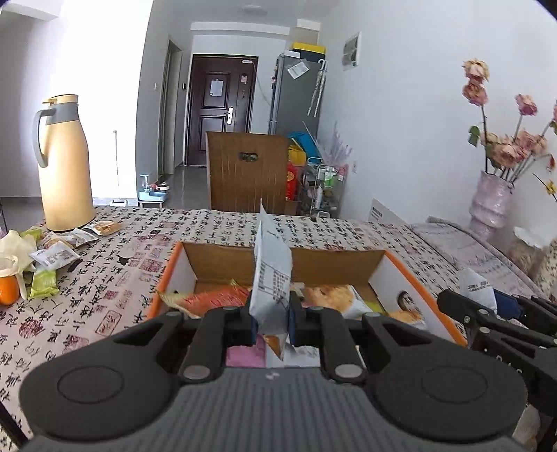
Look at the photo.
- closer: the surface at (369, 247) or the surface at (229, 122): The surface at (369, 247).
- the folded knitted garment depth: Not in this picture.
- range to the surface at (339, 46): 210 cm.
